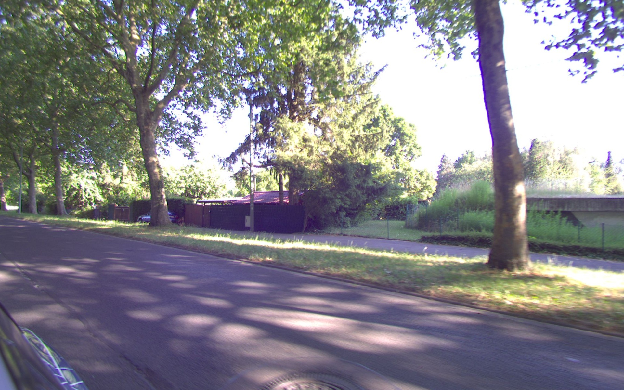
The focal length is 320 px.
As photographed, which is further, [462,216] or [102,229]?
[462,216]

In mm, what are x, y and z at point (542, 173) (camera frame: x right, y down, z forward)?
(37541, -3147, 51704)

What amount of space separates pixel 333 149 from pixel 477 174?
6561cm

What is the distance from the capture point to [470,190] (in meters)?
19.6

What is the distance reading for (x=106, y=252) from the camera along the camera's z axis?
945 centimetres

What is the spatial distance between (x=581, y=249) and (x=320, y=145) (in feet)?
40.2

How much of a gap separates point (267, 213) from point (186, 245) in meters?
10.0

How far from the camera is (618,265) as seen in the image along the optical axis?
9.14 metres

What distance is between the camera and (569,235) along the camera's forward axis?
478 inches

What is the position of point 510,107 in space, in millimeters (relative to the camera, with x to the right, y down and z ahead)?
(3560, -1475, 5687)

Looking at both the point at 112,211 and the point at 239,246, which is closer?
the point at 239,246

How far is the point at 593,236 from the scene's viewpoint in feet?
38.1

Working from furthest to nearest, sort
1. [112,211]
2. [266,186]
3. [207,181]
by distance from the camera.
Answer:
[266,186]
[112,211]
[207,181]

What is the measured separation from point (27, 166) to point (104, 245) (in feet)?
121

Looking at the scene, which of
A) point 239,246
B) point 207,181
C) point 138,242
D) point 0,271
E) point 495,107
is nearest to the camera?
point 495,107

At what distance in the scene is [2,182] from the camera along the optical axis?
44821 mm

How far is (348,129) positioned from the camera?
1874 centimetres

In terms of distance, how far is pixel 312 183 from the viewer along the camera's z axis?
17.8m

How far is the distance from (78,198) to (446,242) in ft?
149

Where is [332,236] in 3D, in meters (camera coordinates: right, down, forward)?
(1.32, 2.15, 16.77)

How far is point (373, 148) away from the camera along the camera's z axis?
17777 millimetres

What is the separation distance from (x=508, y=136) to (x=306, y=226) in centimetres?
1321

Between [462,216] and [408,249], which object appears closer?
[408,249]
